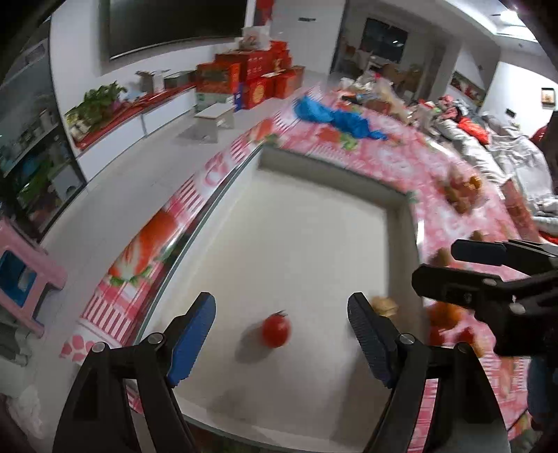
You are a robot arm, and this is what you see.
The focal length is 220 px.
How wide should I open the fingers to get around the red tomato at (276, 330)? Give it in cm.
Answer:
2.4
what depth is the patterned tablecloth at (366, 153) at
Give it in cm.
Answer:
36.8
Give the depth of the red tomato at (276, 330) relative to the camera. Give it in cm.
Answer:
14.3
